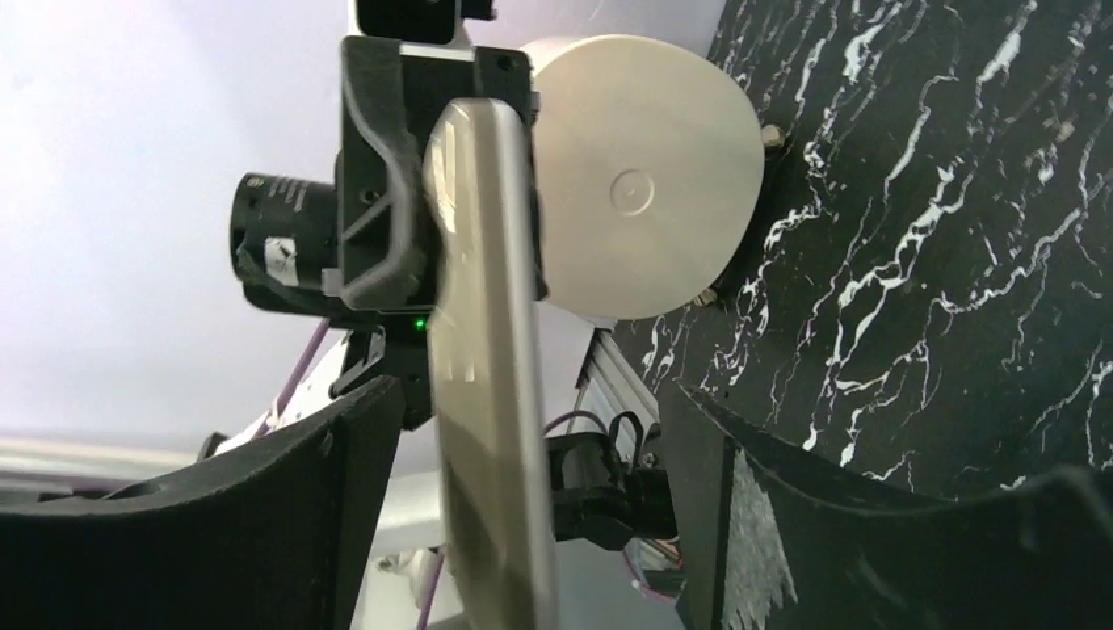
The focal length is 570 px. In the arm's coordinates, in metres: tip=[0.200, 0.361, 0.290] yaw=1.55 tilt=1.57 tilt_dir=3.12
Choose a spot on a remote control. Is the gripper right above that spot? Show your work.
Remote control: at (490, 341)
Spot straight below the gripper: (527, 388)
Gap right in the image ≈ 0.023 m (as if seen from straight overhead; perspective puts the point's pixel left of the landing spot)
Gap up in the image ≈ -0.006 m (as if seen from straight overhead; perspective puts the point's pixel above the landing spot)
Image right, in the arm's axes = (cos(yaw), sin(yaw)) = (cos(1.55), sin(1.55)) = (0.021, 1.000)
Image up, in the arm's axes = (-sin(yaw), cos(yaw)) = (-1.000, 0.021)
Move = gap right × image right + gap up × image up = 0.023 × (0.021, 1.000) + (-0.006) × (-1.000, 0.021) = (0.006, 0.023) m
Target = tip + move = (0.200, 0.361) + (0.006, 0.023) = (0.206, 0.384) m
Distance to move = √(0.006² + 0.023²) = 0.024 m
Lined up (within 0.02 m)? 0.024 ≥ 0.02, so no
